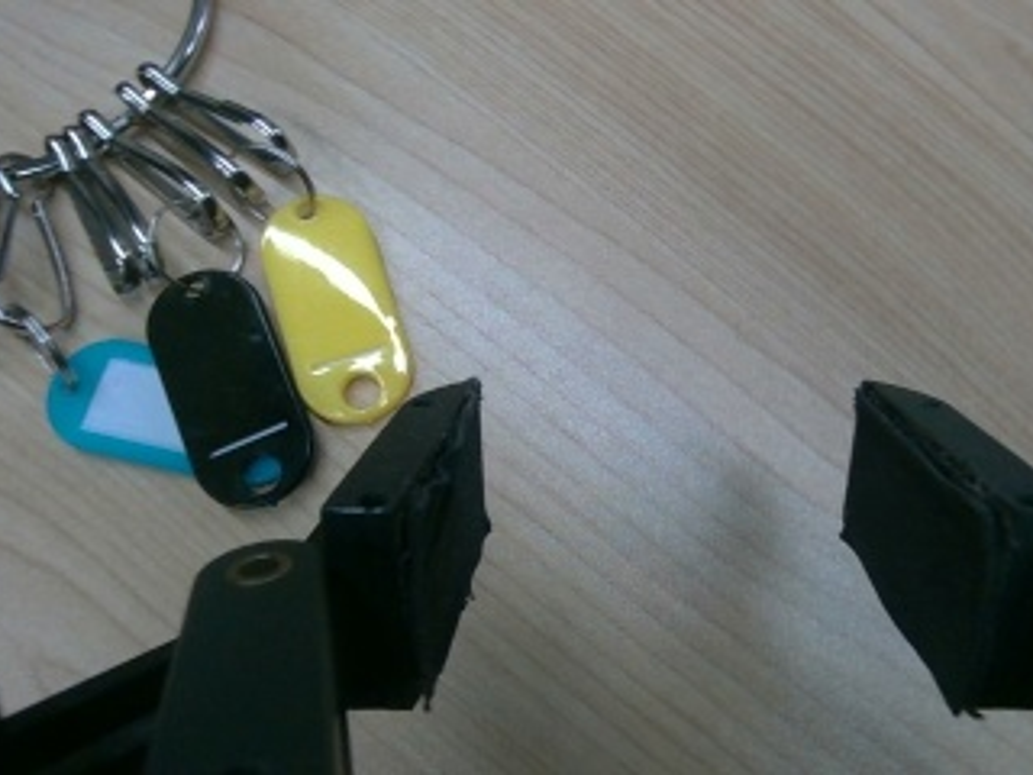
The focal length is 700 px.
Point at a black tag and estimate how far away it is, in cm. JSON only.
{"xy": [214, 340], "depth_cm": 13.0}
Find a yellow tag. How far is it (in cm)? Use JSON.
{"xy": [347, 347], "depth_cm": 13.5}
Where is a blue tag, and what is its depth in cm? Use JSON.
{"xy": [108, 411], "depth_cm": 12.8}
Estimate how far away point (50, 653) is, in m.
0.120
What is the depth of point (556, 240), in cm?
14.7
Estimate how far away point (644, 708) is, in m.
0.126
